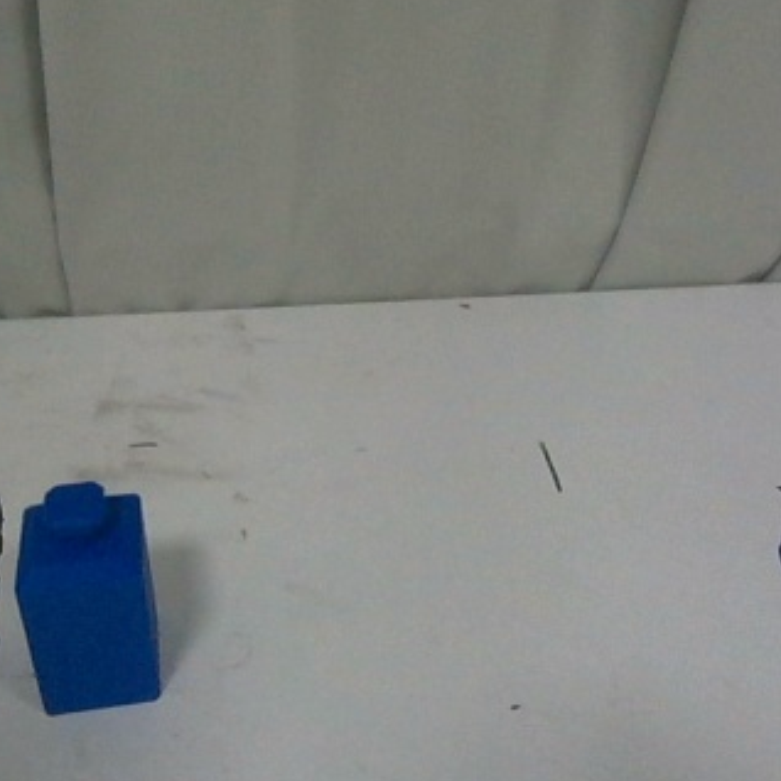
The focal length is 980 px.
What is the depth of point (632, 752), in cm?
35.8
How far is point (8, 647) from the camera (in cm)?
40.7
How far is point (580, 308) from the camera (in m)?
0.627
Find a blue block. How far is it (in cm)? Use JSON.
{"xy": [92, 607], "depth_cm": 34.7}
